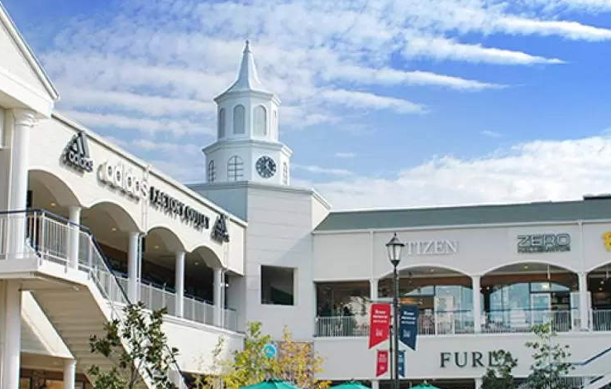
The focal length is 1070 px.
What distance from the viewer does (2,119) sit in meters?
22.7

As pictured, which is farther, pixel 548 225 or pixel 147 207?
pixel 548 225

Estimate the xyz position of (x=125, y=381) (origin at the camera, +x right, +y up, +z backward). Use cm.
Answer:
(-413, -428, -2434)

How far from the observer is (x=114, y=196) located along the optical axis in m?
29.2

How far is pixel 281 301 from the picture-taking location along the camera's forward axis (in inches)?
1676

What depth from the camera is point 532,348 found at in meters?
39.4

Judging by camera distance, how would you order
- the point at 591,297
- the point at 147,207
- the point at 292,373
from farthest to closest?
the point at 591,297
the point at 292,373
the point at 147,207

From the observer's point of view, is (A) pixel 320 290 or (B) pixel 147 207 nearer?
(B) pixel 147 207

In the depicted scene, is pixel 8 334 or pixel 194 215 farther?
pixel 194 215

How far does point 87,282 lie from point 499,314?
2247cm

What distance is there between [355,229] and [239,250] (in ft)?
16.3

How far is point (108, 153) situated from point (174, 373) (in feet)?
20.5

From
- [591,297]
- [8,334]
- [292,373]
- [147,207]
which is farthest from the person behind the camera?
[591,297]

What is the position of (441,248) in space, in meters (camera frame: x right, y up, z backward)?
(5.31, -2.12, -41.66)

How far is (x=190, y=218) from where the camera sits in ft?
116

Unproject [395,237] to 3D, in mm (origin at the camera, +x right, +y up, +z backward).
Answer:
(1858, -878, -21957)

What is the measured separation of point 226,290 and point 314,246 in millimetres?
3950

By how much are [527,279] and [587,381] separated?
783cm

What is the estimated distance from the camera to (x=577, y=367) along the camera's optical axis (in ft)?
126

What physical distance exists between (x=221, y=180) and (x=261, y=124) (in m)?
3.38

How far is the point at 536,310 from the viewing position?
132 feet

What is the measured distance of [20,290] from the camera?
72.9ft

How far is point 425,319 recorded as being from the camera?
136ft
